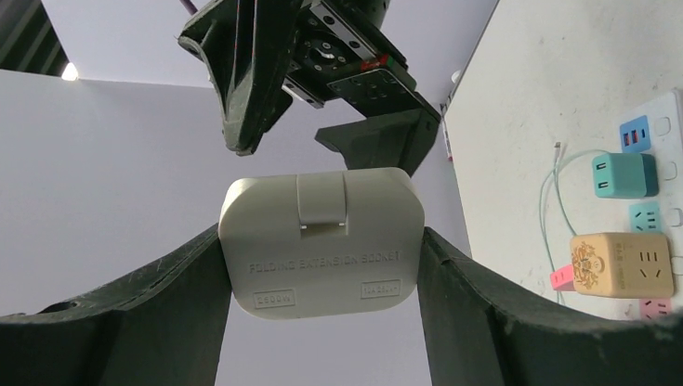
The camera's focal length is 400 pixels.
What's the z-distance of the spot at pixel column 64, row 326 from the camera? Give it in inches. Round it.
I'd say 2 in.
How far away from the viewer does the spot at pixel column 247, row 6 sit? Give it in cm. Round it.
Its depth is about 19 cm.
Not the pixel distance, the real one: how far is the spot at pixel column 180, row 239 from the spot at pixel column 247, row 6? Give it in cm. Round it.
Close to 73 cm.
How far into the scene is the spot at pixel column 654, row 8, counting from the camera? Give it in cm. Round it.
41 cm or so.
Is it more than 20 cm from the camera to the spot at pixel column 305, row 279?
no
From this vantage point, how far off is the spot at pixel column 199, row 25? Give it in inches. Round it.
About 9 in from the camera.
